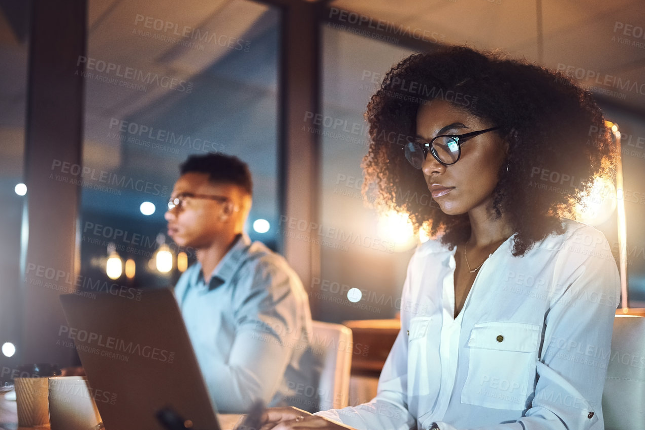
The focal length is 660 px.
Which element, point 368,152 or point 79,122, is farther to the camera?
point 79,122

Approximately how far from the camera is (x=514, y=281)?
1567mm

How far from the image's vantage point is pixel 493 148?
5.67 feet

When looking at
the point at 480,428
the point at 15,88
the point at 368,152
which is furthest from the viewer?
the point at 15,88

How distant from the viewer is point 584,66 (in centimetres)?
340

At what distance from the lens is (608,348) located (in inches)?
52.3

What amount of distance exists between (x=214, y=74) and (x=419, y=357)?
9.67 ft

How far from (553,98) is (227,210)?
61.3 inches

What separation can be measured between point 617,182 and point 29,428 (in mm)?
1911

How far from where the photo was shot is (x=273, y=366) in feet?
7.64

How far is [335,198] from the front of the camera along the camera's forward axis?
4.28 metres

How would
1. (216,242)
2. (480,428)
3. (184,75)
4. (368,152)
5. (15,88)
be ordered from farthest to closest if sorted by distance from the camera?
(184,75)
(15,88)
(216,242)
(368,152)
(480,428)

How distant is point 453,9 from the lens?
3.90m

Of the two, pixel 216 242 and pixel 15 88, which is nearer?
pixel 216 242

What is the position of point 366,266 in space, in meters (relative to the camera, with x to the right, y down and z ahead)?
(0.29, 0.34, 4.34)

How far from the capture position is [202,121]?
13.3 ft

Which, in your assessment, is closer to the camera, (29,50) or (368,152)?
(368,152)

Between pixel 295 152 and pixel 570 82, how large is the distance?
244cm

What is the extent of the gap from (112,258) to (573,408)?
2816 mm

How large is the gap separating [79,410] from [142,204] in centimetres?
257

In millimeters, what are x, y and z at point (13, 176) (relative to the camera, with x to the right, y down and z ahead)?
(-1561, -192, 3409)

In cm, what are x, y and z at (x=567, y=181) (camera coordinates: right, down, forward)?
(65, -9, 176)

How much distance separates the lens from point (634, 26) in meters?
3.21
